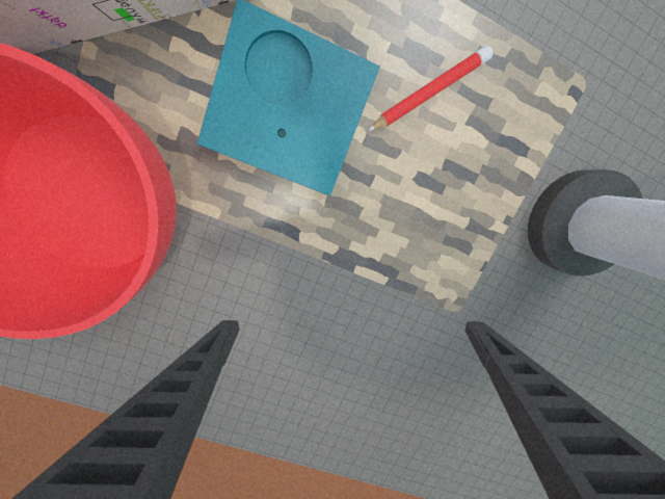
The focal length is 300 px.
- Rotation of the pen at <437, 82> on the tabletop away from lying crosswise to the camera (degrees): 32°
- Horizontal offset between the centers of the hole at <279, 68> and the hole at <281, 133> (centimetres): 4 centimeters
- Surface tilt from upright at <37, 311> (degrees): 9°
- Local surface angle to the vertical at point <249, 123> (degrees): 90°
